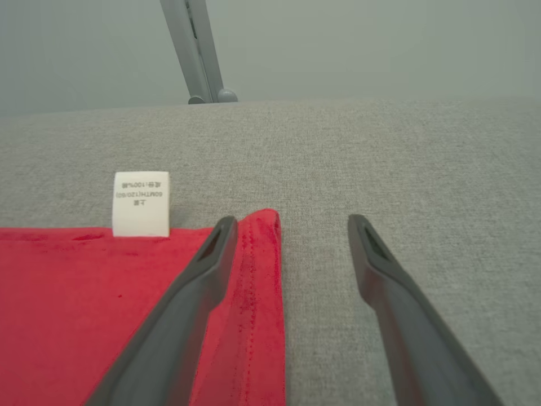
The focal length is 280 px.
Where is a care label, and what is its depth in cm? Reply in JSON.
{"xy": [140, 201], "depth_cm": 13.6}
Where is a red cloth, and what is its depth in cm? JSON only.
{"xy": [40, 296], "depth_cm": 12.1}
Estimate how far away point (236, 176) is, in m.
0.180
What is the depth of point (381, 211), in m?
0.154
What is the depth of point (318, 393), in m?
0.098
